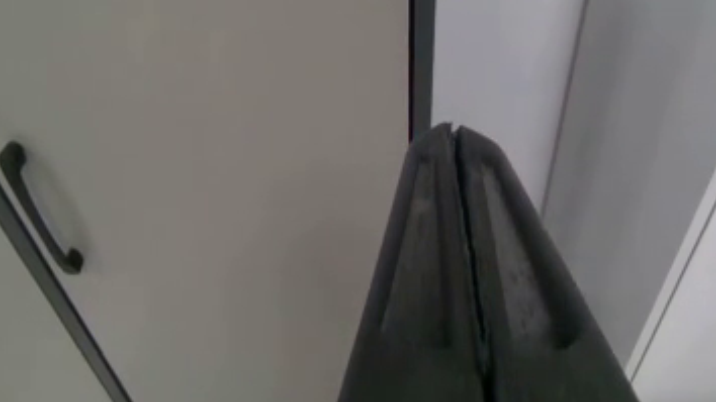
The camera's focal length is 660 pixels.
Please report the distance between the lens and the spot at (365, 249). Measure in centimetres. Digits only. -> 41
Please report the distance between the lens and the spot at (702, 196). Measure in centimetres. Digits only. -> 39
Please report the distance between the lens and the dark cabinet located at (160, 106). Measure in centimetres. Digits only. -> 33
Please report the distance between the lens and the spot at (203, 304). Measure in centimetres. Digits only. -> 46
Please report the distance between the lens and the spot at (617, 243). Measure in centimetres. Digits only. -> 54
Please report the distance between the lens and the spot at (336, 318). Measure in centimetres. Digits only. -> 47
